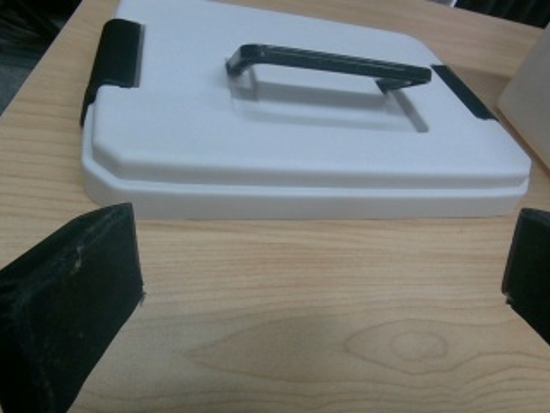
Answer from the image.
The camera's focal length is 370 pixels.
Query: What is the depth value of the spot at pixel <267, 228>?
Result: 17.2 cm
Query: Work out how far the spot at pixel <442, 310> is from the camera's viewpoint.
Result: 16.0 cm
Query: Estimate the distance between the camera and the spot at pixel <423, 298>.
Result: 16.3 cm
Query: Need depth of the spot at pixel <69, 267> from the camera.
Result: 6.5 cm
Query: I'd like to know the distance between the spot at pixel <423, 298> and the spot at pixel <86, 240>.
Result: 14.1 cm
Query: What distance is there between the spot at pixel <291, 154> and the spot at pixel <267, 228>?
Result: 3.5 cm
